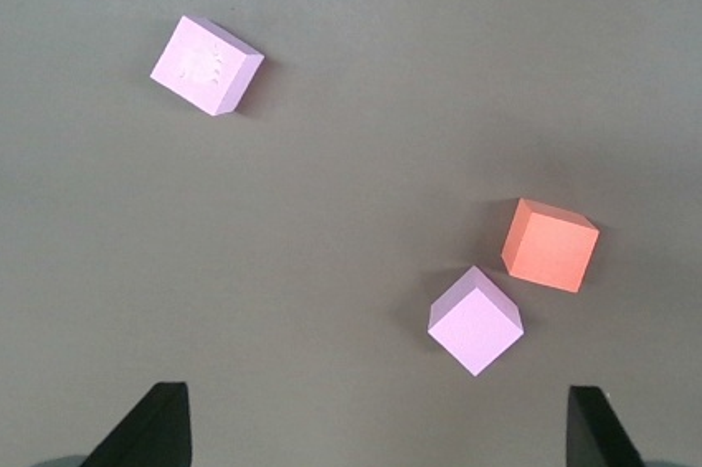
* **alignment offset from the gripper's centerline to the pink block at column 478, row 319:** 6.2 cm right, then 9.4 cm down.
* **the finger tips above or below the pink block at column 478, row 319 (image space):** Below.
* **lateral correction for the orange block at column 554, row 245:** 12.6 cm right.
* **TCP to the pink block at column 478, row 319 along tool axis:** 39.1 cm.
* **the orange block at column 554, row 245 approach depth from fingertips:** 38.6 cm.
